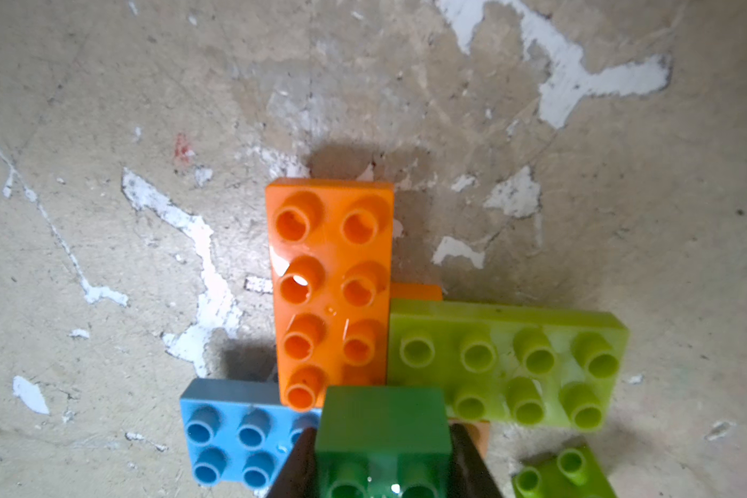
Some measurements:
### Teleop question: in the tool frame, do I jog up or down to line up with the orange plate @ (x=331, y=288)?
up

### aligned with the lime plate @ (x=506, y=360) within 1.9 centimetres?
no

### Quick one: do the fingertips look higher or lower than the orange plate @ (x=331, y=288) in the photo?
lower

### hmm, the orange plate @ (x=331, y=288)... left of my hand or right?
left

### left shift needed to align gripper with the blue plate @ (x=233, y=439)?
yes

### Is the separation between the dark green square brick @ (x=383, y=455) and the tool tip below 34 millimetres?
yes

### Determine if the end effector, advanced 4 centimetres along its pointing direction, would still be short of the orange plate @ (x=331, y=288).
no

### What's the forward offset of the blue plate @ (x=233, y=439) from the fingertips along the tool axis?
~0.5 inches

